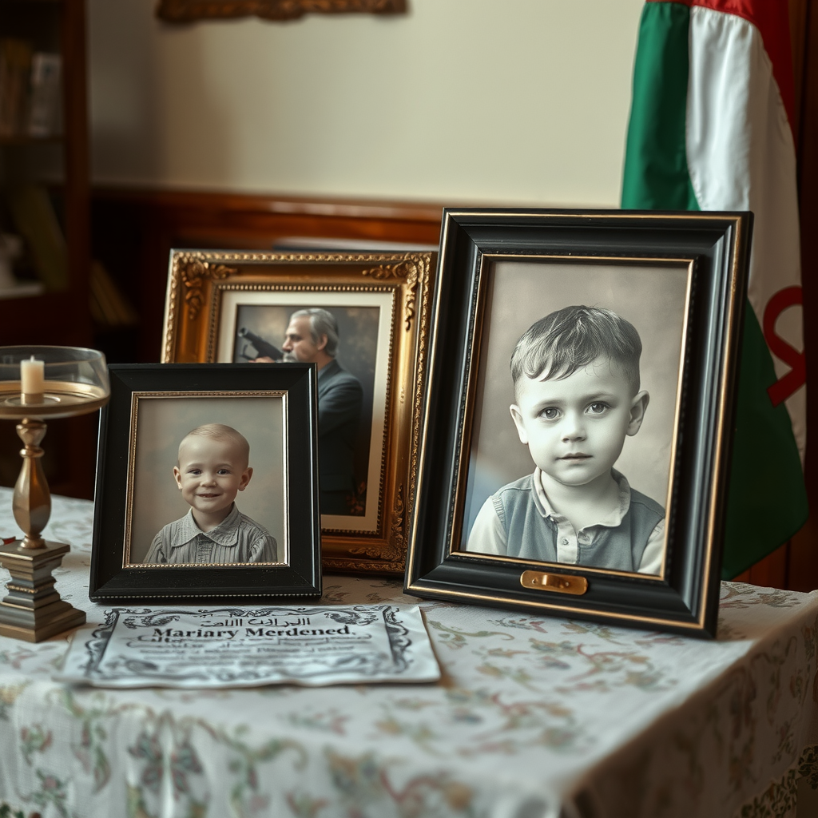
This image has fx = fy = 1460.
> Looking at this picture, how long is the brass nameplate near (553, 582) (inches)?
2.1
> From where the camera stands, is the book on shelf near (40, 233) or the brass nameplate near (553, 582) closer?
brass nameplate
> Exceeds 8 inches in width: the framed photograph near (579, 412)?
Yes
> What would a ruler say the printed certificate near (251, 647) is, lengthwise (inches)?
10.6
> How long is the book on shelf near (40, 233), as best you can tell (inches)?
7.0
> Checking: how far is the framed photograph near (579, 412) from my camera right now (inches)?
45.8
